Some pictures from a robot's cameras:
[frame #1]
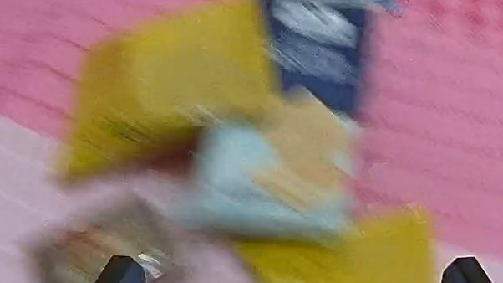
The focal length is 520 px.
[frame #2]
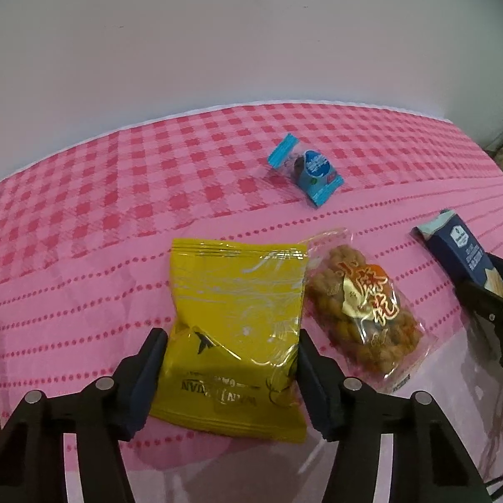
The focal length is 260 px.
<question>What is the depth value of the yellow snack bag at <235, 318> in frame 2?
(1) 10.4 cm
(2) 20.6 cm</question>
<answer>1</answer>
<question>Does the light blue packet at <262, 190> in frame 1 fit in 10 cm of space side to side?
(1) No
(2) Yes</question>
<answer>2</answer>
